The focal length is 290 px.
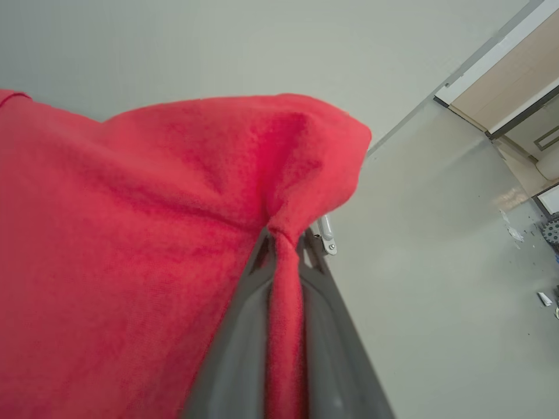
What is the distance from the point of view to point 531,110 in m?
3.25

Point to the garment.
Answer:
(94, 244)

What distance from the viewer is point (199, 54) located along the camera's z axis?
47.5 cm

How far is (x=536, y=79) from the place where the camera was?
2944 millimetres

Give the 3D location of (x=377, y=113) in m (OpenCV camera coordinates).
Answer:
(0.225, -0.220, 0.661)

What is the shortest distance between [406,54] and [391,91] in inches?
3.26

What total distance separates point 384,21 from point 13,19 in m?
0.57

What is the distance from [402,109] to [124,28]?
22.63 inches

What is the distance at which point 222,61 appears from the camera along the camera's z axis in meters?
0.49

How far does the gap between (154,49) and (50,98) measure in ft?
0.69

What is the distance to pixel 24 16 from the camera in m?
0.38

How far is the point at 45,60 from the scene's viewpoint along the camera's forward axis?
434 millimetres

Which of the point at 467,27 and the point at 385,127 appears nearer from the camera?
the point at 467,27

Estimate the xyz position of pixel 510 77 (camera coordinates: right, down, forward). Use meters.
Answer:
(2.366, -1.358, 2.888)

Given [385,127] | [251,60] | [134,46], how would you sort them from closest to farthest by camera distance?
[134,46]
[251,60]
[385,127]

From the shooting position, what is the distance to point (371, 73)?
0.57 metres

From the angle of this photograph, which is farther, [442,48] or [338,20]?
[442,48]

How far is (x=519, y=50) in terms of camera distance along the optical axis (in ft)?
8.73
